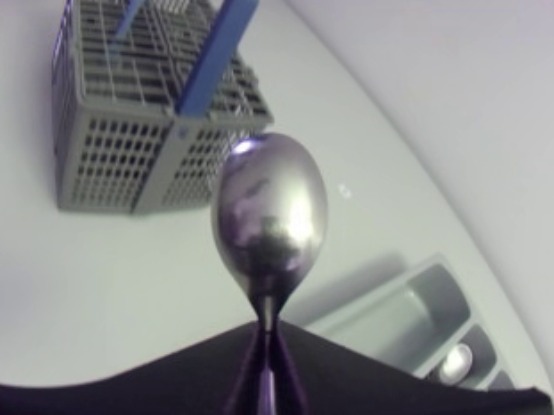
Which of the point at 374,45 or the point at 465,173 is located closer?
the point at 465,173

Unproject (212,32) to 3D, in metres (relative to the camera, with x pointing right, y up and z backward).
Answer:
(-0.037, 0.102, -0.219)

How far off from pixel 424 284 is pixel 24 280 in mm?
413

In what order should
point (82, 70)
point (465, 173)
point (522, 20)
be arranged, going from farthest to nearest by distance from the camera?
point (465, 173), point (522, 20), point (82, 70)

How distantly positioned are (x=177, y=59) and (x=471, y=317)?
39.3 centimetres

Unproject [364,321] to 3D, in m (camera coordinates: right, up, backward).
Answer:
(0.090, -0.117, -0.398)

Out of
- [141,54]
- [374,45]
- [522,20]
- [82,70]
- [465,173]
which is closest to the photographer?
[82,70]

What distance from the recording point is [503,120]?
1.975ft

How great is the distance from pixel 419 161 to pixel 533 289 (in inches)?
12.58

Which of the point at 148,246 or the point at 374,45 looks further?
the point at 374,45

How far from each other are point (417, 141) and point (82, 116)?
637 millimetres

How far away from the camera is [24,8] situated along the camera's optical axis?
1.355 feet

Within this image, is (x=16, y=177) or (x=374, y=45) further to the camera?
(x=374, y=45)

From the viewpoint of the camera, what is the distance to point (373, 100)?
30.88 inches

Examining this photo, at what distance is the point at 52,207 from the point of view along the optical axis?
29.4cm

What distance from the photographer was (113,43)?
0.869 ft

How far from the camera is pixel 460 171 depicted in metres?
0.68

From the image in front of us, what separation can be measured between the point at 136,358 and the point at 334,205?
1.005ft

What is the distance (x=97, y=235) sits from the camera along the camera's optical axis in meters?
0.30

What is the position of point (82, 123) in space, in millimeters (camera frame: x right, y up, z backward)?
(-121, 53, -230)

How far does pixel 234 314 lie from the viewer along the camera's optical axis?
1.076 feet

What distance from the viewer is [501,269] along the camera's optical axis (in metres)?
0.64

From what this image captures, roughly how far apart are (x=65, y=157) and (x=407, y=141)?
0.63 meters
